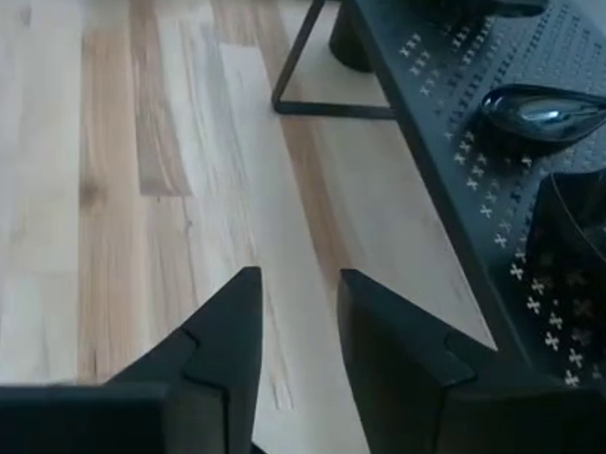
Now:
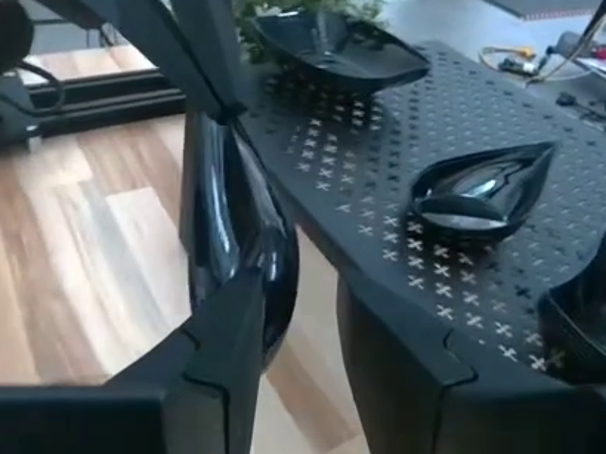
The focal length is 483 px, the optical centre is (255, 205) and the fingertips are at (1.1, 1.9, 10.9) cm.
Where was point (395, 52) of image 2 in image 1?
out of view
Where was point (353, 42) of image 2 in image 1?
out of view
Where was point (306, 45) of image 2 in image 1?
out of view
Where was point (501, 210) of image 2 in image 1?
[551, 134]
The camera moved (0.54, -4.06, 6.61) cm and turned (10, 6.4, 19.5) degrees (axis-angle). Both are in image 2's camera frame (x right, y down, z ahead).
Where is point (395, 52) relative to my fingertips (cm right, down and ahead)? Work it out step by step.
In image 1: out of view, so can't triangulate
Estimated depth ≈ 28.9 cm
Right of the camera = (x - centre x) * depth / focal length = (395 - 255) * 28.9 / 483 = 8.4 cm
Down from the camera = (y - centre y) * depth / focal length = (52 - 205) * 28.9 / 483 = -9.2 cm
From the fingertips = (right, down, depth) - fingertips = (8.4, -9.2, 28.9) - (1.1, 1.9, 10.9) = (7.3, -11.1, 18.0) cm
Would the fingertips close on that exact spot? no
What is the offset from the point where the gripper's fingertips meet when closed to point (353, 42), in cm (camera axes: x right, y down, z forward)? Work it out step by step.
In image 1: out of view, so can't triangulate
Estimated depth ≈ 30.5 cm
Right of the camera ≈ 6.3 cm
Down from the camera ≈ -10.4 cm
From the fingertips = (right, down, depth) - fingertips = (6.3, -10.4, 30.5) - (1.1, 1.9, 10.9) = (5.2, -12.3, 19.6) cm
Would the fingertips close on that exact spot? no
